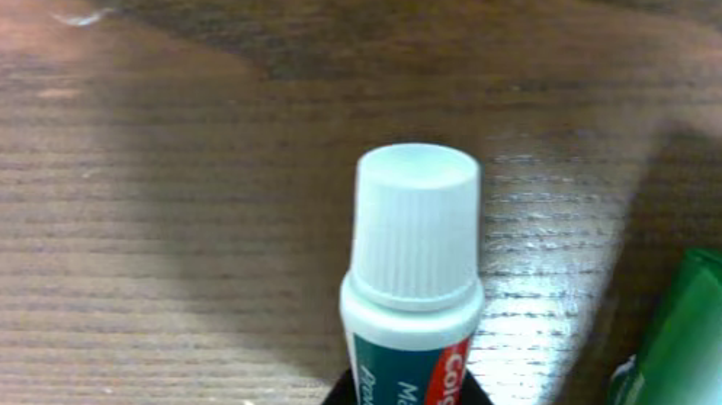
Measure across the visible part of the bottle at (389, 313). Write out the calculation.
Real span: about 2.0 cm
Edge pixels: (340, 313), (481, 313)
Span in pixels = 481 - 340 = 141 px
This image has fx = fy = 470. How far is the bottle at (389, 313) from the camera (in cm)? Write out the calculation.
Depth = focal length * real span / span in pixels = 470 * 2.0 / 141 = 6.7 cm
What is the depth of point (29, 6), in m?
0.067
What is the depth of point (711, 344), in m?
0.066
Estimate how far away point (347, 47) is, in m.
0.069
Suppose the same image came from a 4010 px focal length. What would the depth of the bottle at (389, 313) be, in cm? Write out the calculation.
Depth = focal length * real span / span in pixels = 4010 * 2.0 / 141 = 56.9 cm
